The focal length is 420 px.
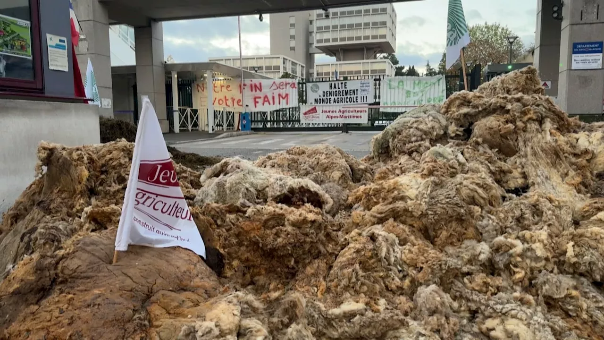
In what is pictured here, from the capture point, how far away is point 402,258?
2.20m

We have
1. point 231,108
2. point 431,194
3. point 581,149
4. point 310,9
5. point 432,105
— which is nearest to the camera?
point 431,194

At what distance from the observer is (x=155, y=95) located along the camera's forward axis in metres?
17.2

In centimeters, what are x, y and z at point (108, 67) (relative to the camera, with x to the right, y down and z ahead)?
(-652, -346, 1405)

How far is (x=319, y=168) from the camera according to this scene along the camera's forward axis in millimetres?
3467

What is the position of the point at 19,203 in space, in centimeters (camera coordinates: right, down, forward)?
(-211, 25, 312)

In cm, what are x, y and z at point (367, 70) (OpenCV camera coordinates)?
(730, -1102, 4631)

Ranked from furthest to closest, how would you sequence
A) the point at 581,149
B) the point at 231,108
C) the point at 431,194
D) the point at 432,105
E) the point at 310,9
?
the point at 231,108 > the point at 310,9 > the point at 432,105 > the point at 581,149 > the point at 431,194

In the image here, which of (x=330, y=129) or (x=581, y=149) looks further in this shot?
(x=330, y=129)

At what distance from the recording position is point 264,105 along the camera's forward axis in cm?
1736

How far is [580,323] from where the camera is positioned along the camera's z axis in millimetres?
1977

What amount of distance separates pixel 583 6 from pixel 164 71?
14.9 m

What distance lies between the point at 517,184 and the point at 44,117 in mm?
4535

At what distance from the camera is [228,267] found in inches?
92.2

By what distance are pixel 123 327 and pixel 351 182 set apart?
6.87ft

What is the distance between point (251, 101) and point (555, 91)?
36.7 feet

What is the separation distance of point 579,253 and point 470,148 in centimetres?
131

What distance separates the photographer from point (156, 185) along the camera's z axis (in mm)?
2166

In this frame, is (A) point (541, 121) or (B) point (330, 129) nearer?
(A) point (541, 121)

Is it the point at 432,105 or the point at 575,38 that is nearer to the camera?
the point at 432,105

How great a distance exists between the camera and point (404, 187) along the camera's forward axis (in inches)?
104

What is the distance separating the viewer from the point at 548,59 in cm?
1313

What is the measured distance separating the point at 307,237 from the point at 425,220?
2.38 feet
